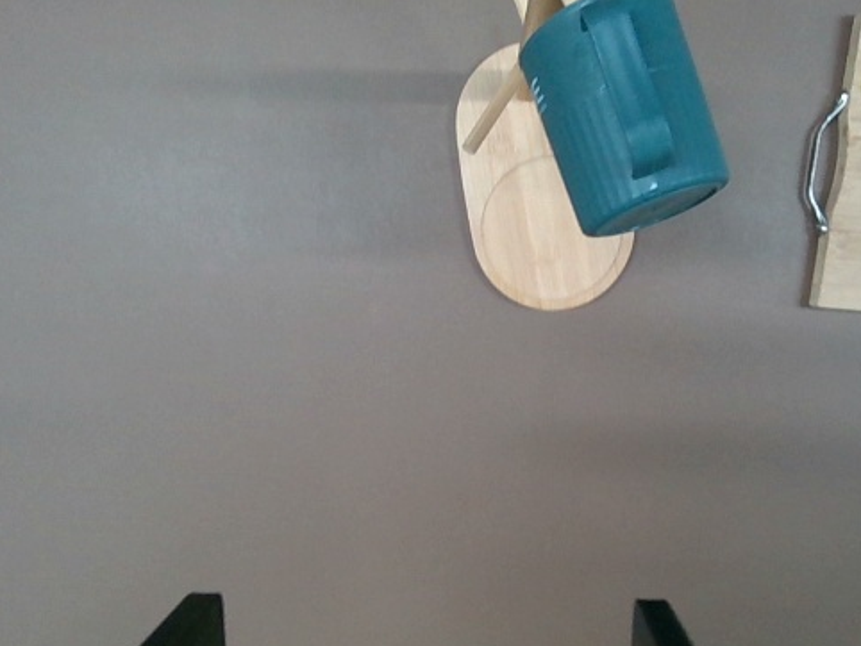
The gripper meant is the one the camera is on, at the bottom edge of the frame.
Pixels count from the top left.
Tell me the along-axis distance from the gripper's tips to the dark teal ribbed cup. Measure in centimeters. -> 15.2 centimetres.
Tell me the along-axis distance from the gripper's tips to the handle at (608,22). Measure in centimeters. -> 14.8 centimetres.
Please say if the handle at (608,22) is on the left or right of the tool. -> Right.
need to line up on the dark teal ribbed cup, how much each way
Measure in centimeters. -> 6.8 centimetres right and 18.5 centimetres up.
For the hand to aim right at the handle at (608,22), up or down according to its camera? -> Up.
